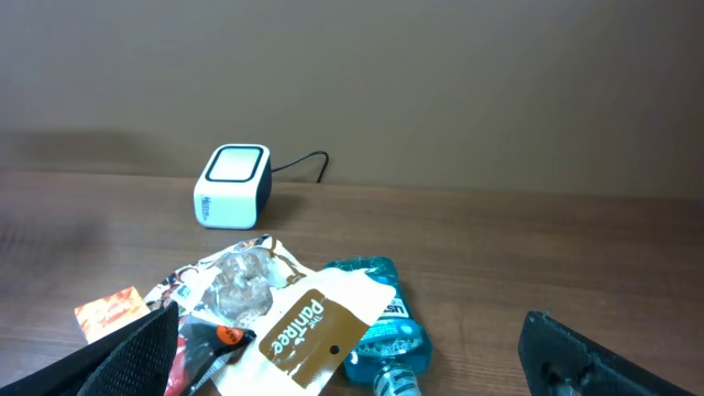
Assuming identical actual sizes, which would cover more pixels: the blue bottle located at (389, 356) or the white barcode scanner? the blue bottle
If a pan meant to centre the white barcode scanner went the wrong way, which edge of the view would the white barcode scanner drift toward, right or left? left
If a vertical line swept across the image from right to left, which would it hit last: the blue bottle located at (389, 356) or the white barcode scanner? the white barcode scanner
If you rotated this photo by 180 degrees, would the white barcode scanner be the higher of the two, compared with the blue bottle located at (389, 356)? no
Would the blue bottle located at (389, 356) have a bigger row number than the white barcode scanner in an image array where row 0 is the top? yes
With only the camera's flash as light, would the white barcode scanner receive more flash light than the blue bottle located at (389, 356)? no
